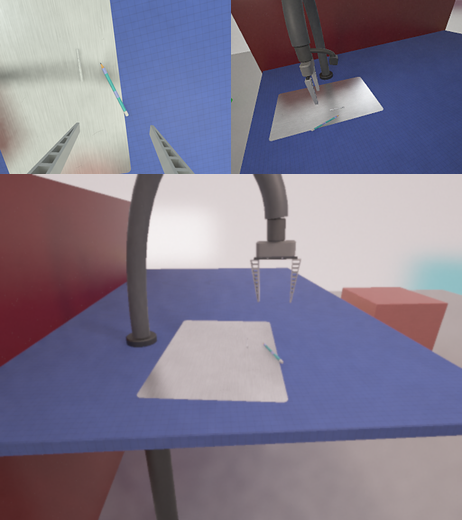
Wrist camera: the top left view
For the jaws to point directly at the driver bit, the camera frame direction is up.
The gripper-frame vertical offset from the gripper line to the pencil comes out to 0.2 centimeters up.
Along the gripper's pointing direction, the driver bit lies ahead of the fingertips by 14.2 centimeters.
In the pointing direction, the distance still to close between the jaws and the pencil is 14.0 centimeters.
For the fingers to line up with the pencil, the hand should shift 0.4 centimeters to the left.
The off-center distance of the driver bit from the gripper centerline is 7.7 centimeters to the left.
